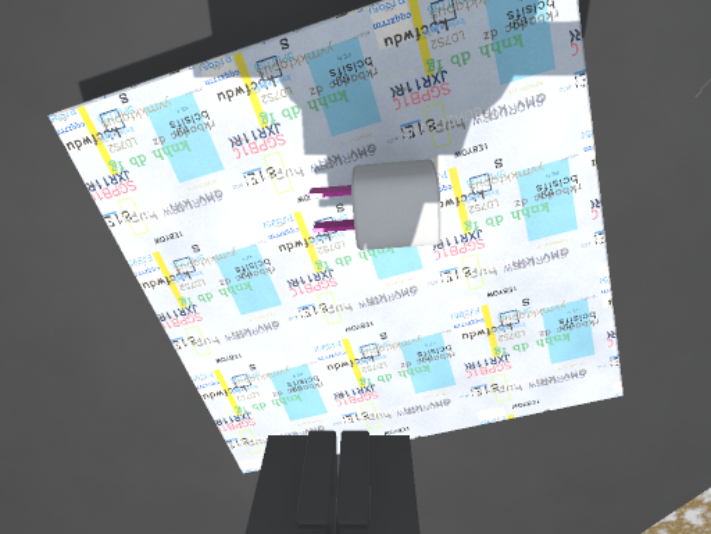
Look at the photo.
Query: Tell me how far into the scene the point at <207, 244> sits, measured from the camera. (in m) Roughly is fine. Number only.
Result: 0.21
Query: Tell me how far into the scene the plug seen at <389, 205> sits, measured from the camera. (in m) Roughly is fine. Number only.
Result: 0.17
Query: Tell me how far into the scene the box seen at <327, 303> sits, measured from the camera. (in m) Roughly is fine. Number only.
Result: 0.22
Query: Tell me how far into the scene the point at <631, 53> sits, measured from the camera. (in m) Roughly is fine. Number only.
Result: 0.20
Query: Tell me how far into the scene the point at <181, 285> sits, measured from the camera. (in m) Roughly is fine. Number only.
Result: 0.22
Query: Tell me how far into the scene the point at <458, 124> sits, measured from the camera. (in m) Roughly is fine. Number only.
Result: 0.19
